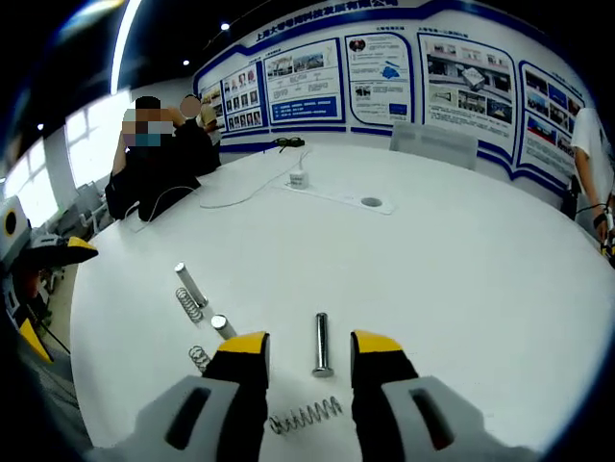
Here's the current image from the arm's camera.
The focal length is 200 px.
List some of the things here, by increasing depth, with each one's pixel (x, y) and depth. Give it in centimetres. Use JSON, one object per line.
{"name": "silver metal pin", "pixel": [220, 323], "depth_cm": 11.8}
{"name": "silver metal pin", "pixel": [322, 370], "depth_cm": 12.7}
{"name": "metal coil spring", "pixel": [197, 353], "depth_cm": 14.6}
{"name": "silver metal pin", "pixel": [181, 269], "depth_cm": 16.6}
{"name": "metal coil spring", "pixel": [191, 308], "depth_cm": 18.8}
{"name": "gray chair", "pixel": [456, 148], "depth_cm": 64.7}
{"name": "black glasses", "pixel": [294, 141], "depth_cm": 92.8}

